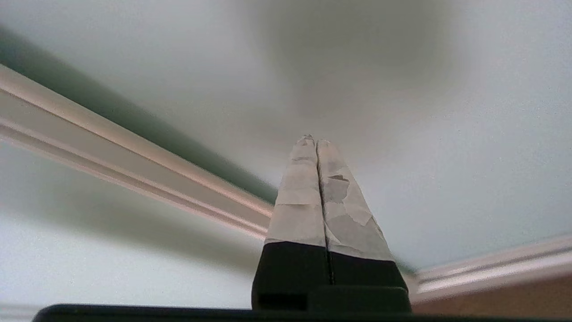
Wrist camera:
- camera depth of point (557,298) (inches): 22.2
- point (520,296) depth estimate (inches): 23.5
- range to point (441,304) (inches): 26.1
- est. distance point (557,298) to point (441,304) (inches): 8.3
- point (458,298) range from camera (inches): 25.6
